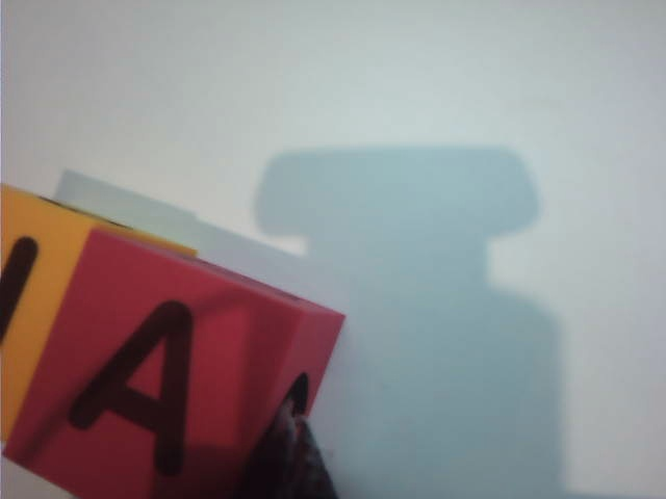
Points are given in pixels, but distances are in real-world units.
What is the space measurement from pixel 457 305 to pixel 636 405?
5.2cm

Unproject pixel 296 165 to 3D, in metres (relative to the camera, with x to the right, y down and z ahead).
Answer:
(-0.014, -0.026, 0.150)

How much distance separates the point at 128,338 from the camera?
0.315ft

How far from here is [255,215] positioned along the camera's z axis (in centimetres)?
14.9

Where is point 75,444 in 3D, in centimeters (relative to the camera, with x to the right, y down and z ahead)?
(-5.2, 3.9, 9.5)

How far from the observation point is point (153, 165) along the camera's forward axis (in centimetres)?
15.7

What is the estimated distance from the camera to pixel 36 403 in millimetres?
97

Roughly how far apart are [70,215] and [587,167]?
5.30 inches

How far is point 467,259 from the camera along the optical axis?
0.137 meters

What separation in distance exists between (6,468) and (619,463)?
0.183 metres

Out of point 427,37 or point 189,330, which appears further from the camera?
point 427,37

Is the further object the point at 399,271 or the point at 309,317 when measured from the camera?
the point at 399,271

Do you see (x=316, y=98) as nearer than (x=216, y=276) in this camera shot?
No

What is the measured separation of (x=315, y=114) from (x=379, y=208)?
0.037m

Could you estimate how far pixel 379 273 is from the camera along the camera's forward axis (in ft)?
0.462

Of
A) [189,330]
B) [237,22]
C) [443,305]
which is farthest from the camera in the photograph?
[237,22]

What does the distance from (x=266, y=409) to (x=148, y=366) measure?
0.084 feet

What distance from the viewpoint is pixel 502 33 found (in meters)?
0.145

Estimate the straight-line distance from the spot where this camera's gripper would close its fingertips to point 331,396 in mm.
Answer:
43

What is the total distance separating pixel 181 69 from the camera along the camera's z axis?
0.161m

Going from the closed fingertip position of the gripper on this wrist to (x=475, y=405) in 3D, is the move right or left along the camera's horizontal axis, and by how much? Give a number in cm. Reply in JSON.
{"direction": "right", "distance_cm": 4.7}

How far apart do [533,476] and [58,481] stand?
11.3 cm

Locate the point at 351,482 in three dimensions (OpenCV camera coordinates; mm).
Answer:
(3, 66, 134)

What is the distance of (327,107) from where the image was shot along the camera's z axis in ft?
0.494

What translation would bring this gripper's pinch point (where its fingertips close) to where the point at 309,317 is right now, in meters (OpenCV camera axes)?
(0.003, -0.023, 0.001)

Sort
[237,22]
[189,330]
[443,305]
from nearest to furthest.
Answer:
[189,330]
[443,305]
[237,22]

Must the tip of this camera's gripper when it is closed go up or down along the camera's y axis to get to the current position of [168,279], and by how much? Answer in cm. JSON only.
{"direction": "up", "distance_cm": 3.1}
